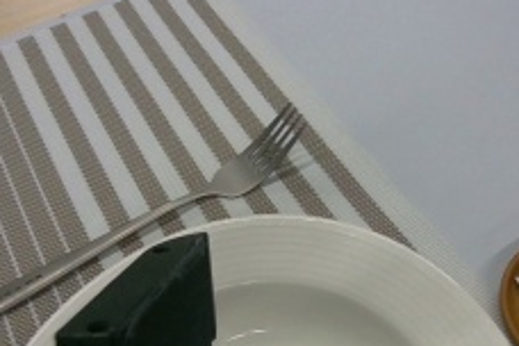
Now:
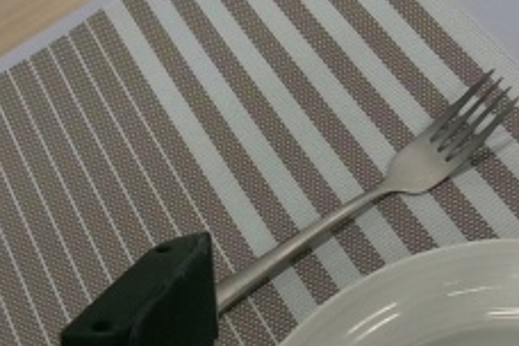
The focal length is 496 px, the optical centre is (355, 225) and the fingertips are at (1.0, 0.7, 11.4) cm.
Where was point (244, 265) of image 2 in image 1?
[79, 247]
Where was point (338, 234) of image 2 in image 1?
[164, 226]
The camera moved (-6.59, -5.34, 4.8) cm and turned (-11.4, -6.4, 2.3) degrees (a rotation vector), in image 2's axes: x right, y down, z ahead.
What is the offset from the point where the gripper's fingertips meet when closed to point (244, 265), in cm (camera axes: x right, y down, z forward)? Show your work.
Match in image 1: (79, 247)
Lens distortion: small
With the camera's turn undone = (79, 247) rotated by (11.4, 6.4, -2.3) degrees = (145, 159)
Disparity in y = 159 - 265 = -106 px
Pixels from centre = 159 - 225 = -66 px
Depth = (focal length * move down - pixels from centre * move ahead) / disparity = (496 * (-5.34) - (-66) * 4.8) / (-106) = (-2648.64 - (-316.8)) / (-106) = -2331.84 / (-106) = 22.0 cm
Right of the camera = (x - centre x) * depth / focal length = (244 - 355) * 22.0 / 496 = -4.9 cm
Down from the camera = (y - centre y) * depth / focal length = (265 - 225) * 22.0 / 496 = 1.8 cm
Offset = (right, down, depth) - fingertips = (-4.9, 1.8, 22.0) - (1.0, 0.7, 11.4) = (-5.9, 1.1, 10.6) cm
Between the fingers? no
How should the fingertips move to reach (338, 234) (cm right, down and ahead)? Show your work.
Match in image 1: (164, 226)
Lens distortion: small
With the camera's turn undone = (164, 226) rotated by (11.4, 6.4, -2.3) degrees = (221, 134)
Disparity in x = 221 - 338 = -117 px
Pixels from centre = 221 - 355 = -134 px
Depth = (focal length * move right - pixels from centre * move ahead) / disparity = (496 * (-6.59) - (-134) * 4.8) / (-117) = (-3268.64 - (-643.2)) / (-117) = -2625.44 / (-117) = 22.4 cm
Right of the camera = (x - centre x) * depth / focal length = (338 - 355) * 22.4 / 496 = -0.8 cm
Down from the camera = (y - centre y) * depth / focal length = (234 - 225) * 22.4 / 496 = 0.4 cm
Offset = (right, down, depth) - fingertips = (-0.8, 0.4, 22.4) - (1.0, 0.7, 11.4) = (-1.8, -0.3, 11.0) cm
Between the fingers? no
